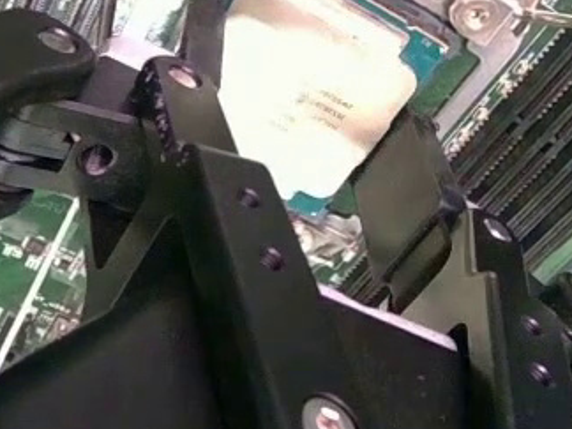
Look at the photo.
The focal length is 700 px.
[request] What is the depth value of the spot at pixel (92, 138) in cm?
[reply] approximately 10.2 cm
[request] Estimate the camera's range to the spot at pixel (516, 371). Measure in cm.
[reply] approximately 8.8 cm
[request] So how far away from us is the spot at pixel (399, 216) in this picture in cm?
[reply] approximately 13.7 cm
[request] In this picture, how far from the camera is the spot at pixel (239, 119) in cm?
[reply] approximately 15.5 cm
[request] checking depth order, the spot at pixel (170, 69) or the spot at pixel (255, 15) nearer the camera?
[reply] the spot at pixel (170, 69)
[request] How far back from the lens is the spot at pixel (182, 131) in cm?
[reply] approximately 9.6 cm
